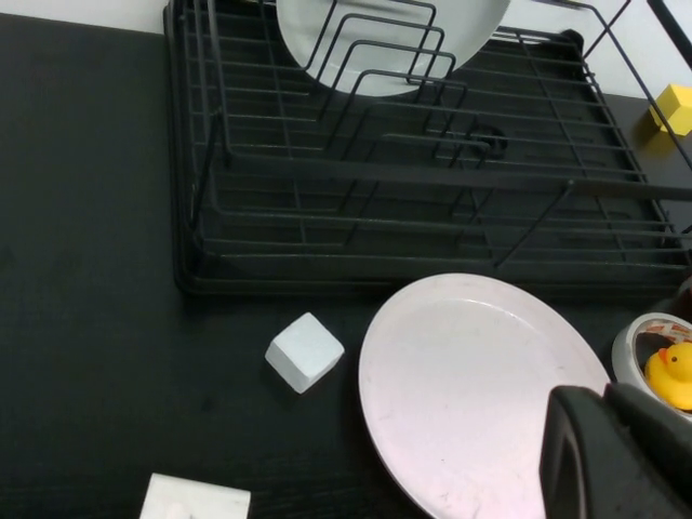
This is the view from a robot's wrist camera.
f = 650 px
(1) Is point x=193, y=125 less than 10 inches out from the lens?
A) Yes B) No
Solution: B
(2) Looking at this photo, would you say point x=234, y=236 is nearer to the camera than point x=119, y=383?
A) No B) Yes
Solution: A
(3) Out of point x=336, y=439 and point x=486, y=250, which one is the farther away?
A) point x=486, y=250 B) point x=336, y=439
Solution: A
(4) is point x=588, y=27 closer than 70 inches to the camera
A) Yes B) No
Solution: A
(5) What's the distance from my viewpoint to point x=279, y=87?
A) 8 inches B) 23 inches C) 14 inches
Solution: B
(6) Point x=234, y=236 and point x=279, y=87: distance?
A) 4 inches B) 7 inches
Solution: B
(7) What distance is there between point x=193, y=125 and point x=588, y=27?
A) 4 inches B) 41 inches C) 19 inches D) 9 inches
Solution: C
